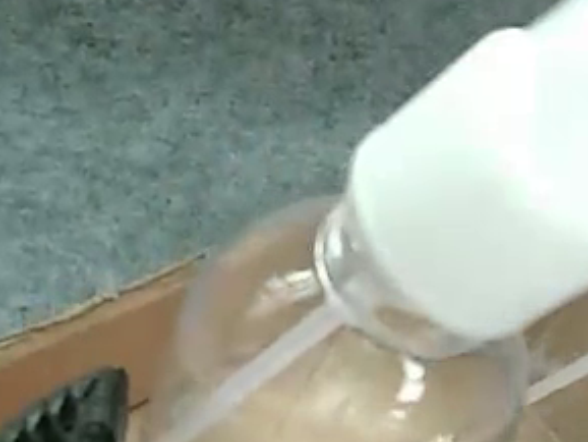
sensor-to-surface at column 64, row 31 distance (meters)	0.26
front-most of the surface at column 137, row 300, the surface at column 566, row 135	surface at column 566, row 135
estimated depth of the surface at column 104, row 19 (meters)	0.26
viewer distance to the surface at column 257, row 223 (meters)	0.23
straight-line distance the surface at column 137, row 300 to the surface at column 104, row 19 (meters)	0.13
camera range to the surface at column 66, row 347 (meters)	0.16
